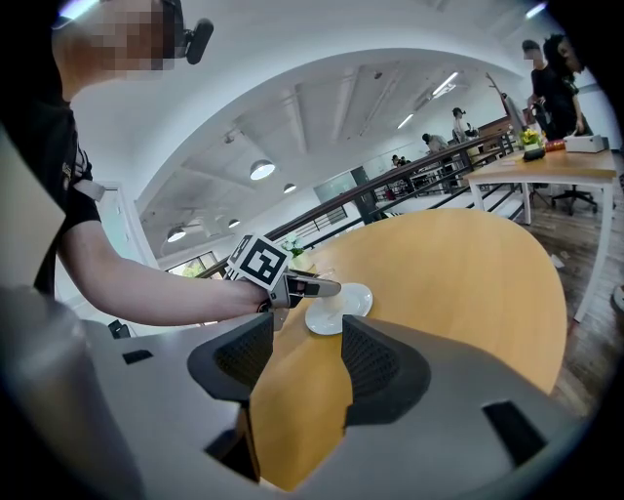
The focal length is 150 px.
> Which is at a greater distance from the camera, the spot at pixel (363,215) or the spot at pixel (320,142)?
spot at pixel (320,142)
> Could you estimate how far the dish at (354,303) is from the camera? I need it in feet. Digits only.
1.0
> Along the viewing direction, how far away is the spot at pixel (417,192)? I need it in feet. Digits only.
3.4
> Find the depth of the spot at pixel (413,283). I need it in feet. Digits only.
0.8
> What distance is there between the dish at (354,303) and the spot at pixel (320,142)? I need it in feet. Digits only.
22.7
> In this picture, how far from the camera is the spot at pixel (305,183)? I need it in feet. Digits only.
21.0
